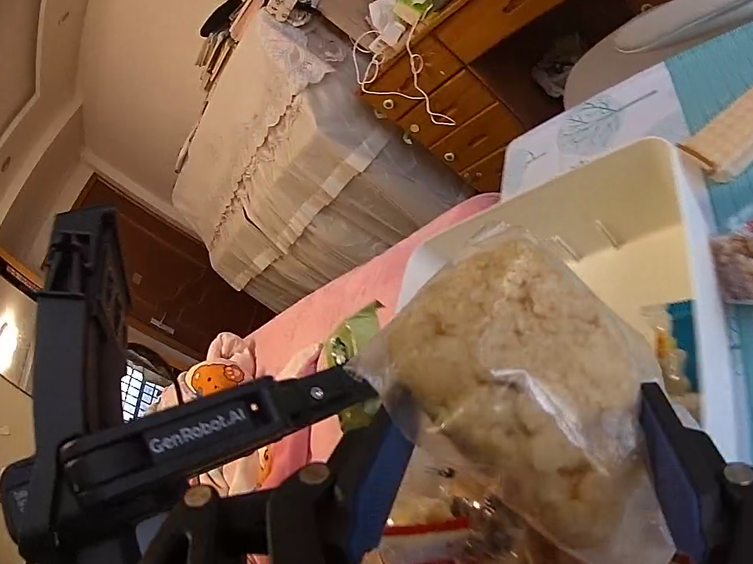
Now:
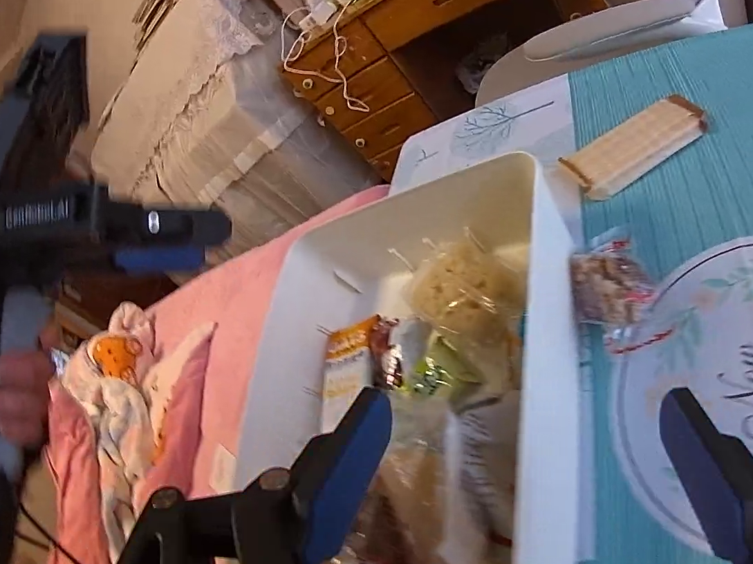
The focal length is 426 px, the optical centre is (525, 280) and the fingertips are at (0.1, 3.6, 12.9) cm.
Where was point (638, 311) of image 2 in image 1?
out of view
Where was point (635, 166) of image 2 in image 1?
out of view
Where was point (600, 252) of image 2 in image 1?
[739, 232]
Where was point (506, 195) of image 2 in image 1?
[640, 183]
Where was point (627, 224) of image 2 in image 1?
out of view
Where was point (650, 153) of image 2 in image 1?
out of view
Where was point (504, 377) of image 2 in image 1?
[654, 368]
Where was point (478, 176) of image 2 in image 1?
[608, 167]
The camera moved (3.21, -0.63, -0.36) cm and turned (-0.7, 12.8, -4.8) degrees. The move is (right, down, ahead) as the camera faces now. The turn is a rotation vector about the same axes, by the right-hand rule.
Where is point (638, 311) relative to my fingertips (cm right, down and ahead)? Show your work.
In image 1: out of view, so can't triangulate
Depth by eye: about 25.2 cm
Right of the camera = (x - centre x) * depth / focal length = (638 - 525) * 25.2 / 426 = 6.7 cm
Down from the camera = (y - centre y) * depth / focal length = (311 - 280) * 25.2 / 426 = 1.8 cm
Offset = (right, down, depth) - fingertips = (6.7, 1.8, 25.2) - (0.1, 3.6, 12.9) = (6.6, -1.8, 12.3) cm
Would closing now pinch that exact spot? no
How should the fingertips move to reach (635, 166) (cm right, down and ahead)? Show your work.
In image 1: out of view, so can't triangulate
Depth by eye: about 31.9 cm
Right of the camera: about 8.7 cm
Down from the camera: about -8.9 cm
Offset = (right, down, depth) - fingertips = (8.7, -8.9, 31.9) - (0.1, 3.6, 12.9) = (8.6, -12.5, 19.0) cm
Would closing now pinch that exact spot? no
